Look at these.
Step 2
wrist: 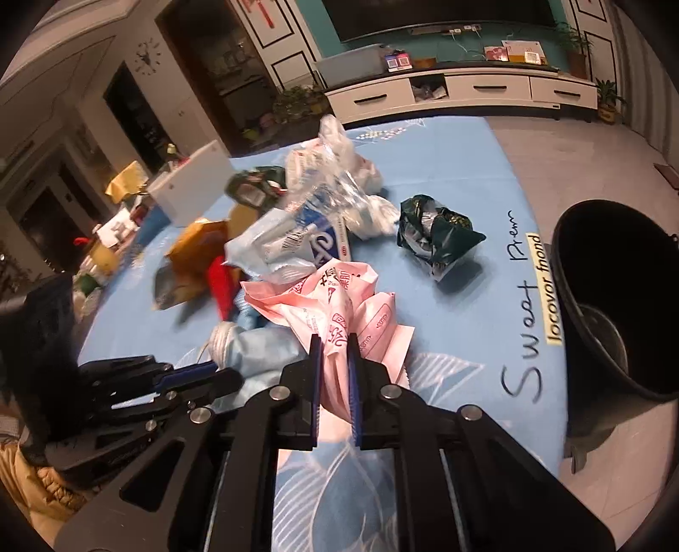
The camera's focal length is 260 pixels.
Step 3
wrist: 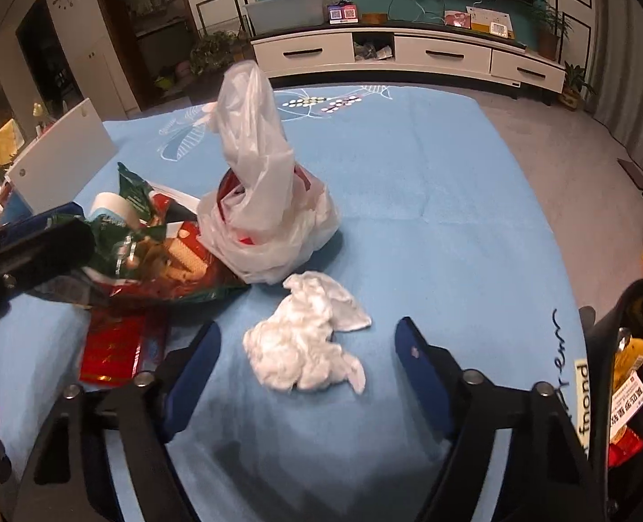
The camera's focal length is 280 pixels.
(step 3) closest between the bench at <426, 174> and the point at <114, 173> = The bench at <426, 174>
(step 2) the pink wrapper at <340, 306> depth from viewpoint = 128 millimetres
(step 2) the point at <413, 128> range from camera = 422 millimetres
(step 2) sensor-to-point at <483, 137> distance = 327 millimetres
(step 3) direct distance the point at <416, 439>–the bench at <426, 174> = 183 millimetres
